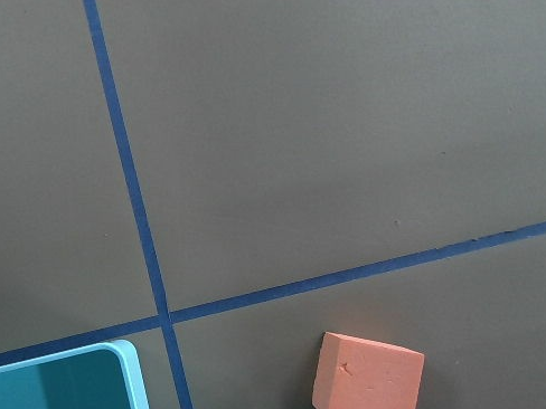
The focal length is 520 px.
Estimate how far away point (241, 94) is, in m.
0.433
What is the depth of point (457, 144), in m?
0.437
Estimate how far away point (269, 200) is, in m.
0.432
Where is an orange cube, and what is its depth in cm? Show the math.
Location: (367, 383)
Opposite edges: (317, 374), (417, 392)
Apparent size = sqrt((417 - 317)^2 + (392 - 374)^2) = 102 px
Real size: about 7.5 cm
Depth = focal length * real size / apparent size = 520 * 7.5 / 102 = 38.2 cm
